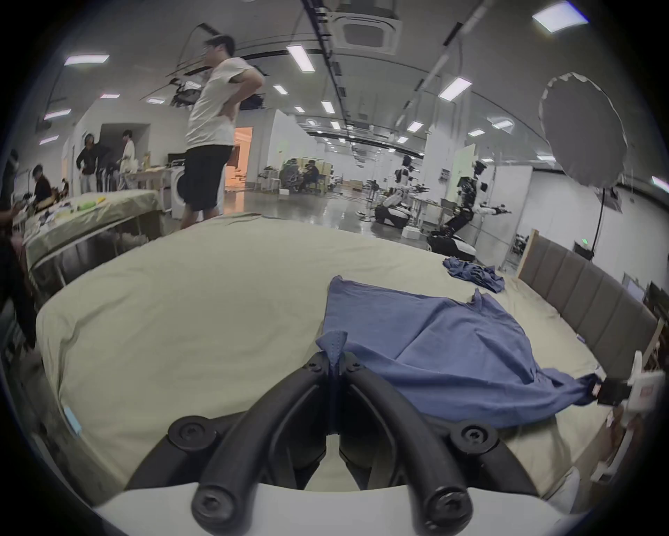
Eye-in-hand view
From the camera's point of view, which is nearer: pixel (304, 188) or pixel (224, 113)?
pixel (224, 113)
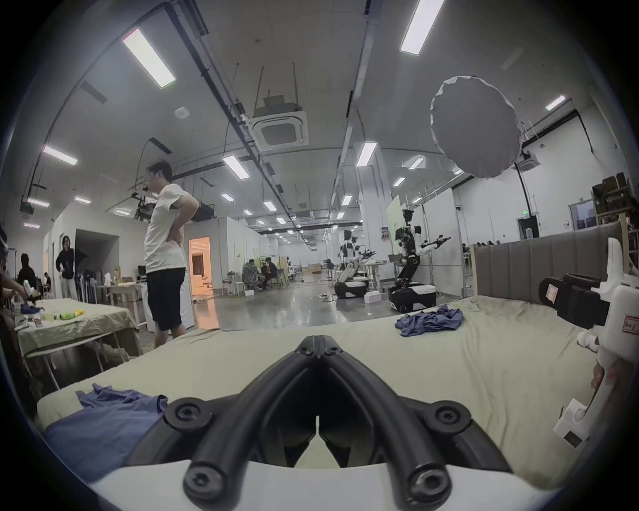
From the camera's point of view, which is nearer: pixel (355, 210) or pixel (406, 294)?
pixel (406, 294)
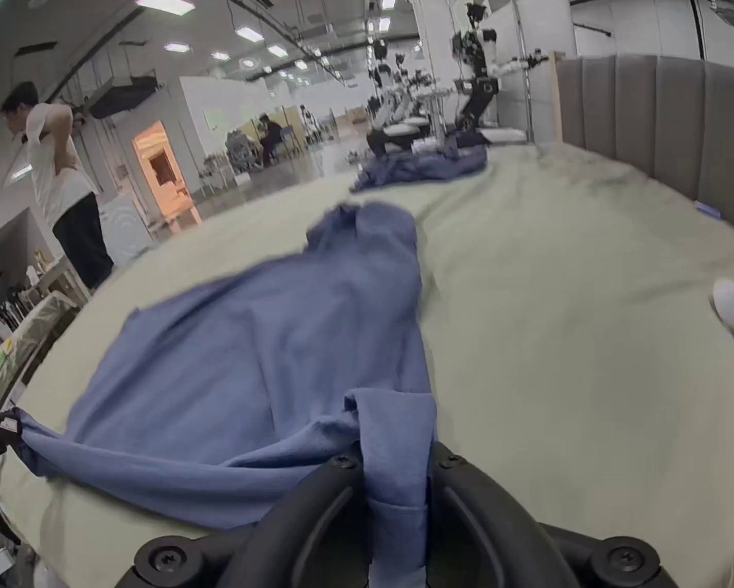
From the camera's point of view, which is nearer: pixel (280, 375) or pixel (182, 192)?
pixel (280, 375)
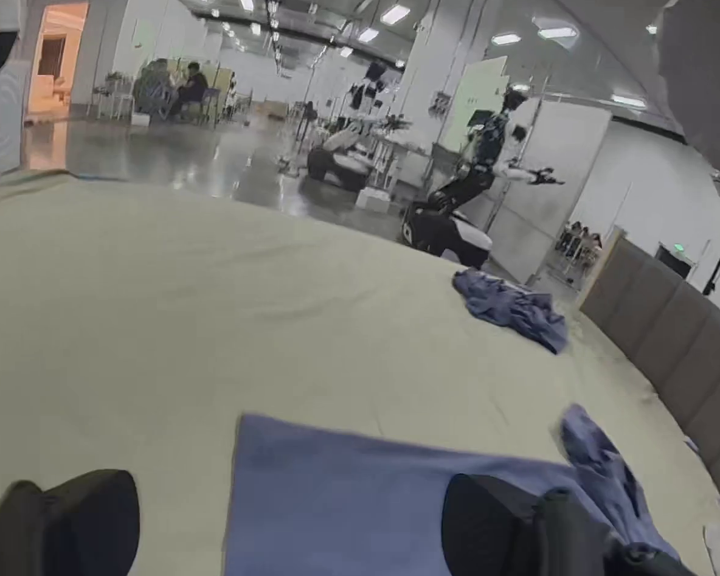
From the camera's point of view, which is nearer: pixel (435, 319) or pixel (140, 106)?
pixel (435, 319)
